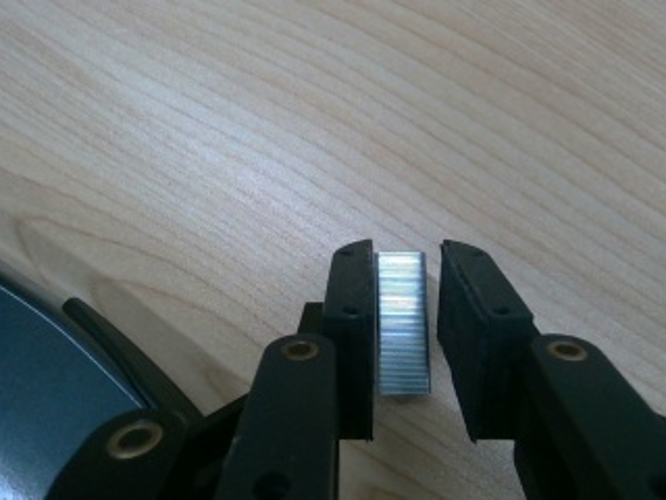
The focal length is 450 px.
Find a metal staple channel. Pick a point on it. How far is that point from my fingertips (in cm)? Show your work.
Where the fingertips would meet: at (405, 276), depth: about 11.2 cm
Metal staple channel: at (402, 369), depth: about 8.9 cm
Ahead = object depth - fingertip depth = 8.9 - 11.2 = -2.3 cm
Right of the fingertips: about -0.2 cm
Down from the fingertips: about 1.7 cm
Straight-line distance = sqrt(ahead^2 + right^2 + down^2) = sqrt((-2.3)^2 + (-0.2)^2 + 1.7^2) = 2.9 cm
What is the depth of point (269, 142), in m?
0.13
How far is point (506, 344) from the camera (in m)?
0.07
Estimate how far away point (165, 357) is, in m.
0.12
